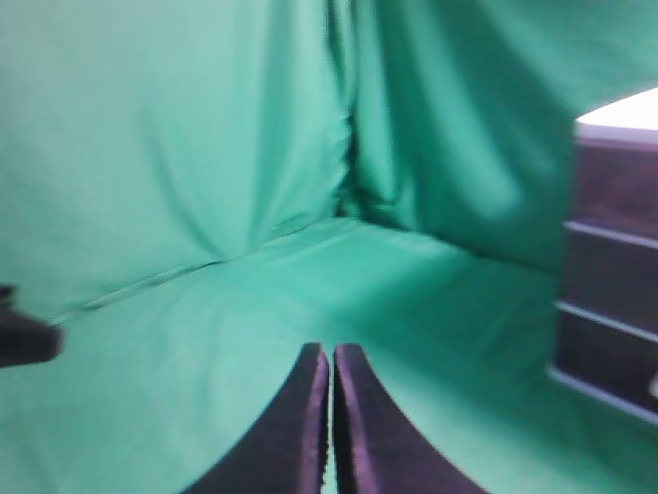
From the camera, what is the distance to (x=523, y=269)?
2.644 ft

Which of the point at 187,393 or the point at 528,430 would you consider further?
the point at 187,393

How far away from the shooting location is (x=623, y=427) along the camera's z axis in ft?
1.639

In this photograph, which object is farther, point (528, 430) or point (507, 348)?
point (507, 348)

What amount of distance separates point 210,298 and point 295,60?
1.369 feet

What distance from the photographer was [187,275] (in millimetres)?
944

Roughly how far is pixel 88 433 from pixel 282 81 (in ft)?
1.863

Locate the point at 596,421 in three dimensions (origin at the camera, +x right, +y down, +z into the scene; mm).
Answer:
(267, 194, 511)

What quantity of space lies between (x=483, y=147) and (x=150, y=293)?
61.6 centimetres

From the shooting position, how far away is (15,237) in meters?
0.719

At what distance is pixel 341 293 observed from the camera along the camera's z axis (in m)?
0.810

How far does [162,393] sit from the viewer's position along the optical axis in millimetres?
640

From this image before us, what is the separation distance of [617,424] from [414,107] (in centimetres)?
52.1

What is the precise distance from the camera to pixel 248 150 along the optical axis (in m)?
0.841

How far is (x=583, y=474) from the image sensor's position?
1.502 feet

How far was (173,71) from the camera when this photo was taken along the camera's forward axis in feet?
2.370

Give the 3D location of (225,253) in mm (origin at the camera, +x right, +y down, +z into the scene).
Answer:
(-191, 46, 911)

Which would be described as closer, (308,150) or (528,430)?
(528,430)

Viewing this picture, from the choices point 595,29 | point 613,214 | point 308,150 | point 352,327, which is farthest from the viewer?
point 308,150

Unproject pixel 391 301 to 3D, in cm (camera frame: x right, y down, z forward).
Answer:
(9.1, 11.1, 77.0)

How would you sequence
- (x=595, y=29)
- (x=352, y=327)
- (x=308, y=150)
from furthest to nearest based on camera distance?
(x=308, y=150)
(x=352, y=327)
(x=595, y=29)

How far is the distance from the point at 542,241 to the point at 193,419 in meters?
0.541

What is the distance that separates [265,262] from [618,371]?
0.610 meters
